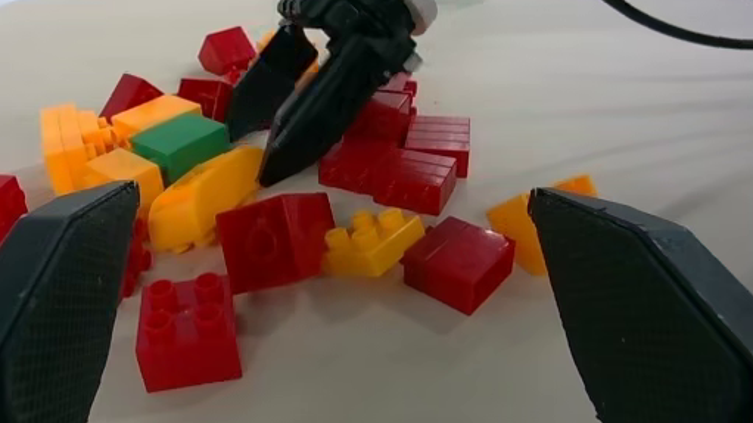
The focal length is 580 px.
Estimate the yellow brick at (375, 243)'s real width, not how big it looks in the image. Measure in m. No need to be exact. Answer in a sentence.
In reality, the yellow brick at (375, 243) is 0.02 metres wide.
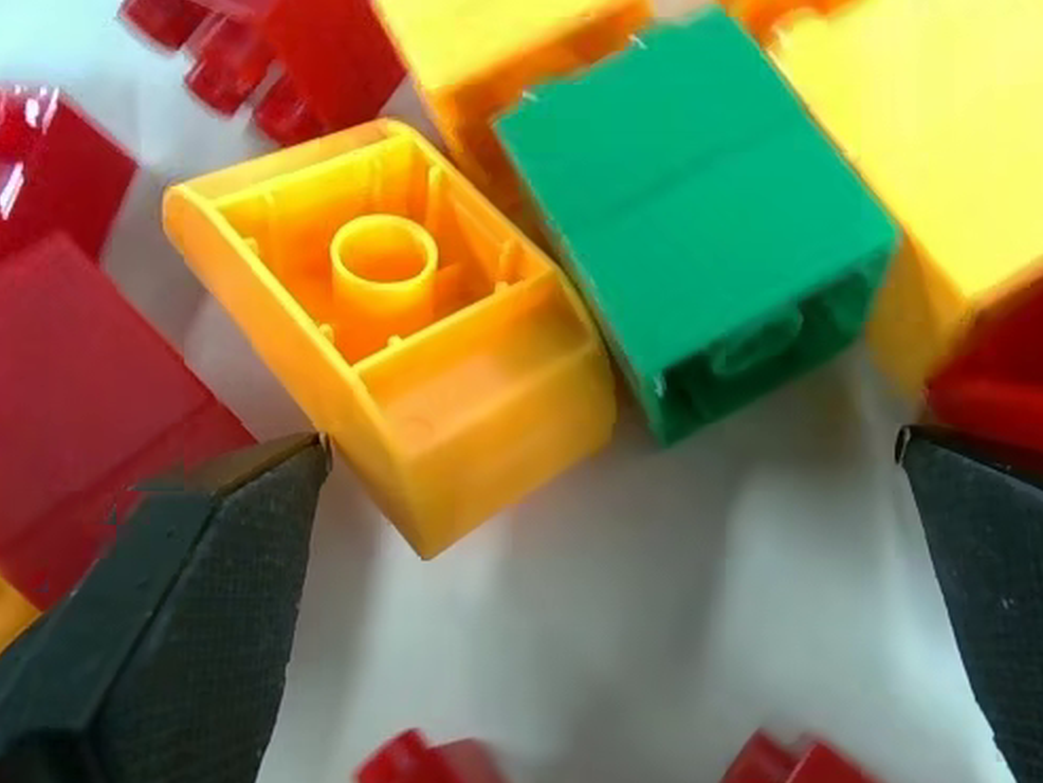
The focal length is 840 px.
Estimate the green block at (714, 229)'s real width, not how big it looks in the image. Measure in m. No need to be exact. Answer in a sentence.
In reality, the green block at (714, 229) is 0.03 metres wide.
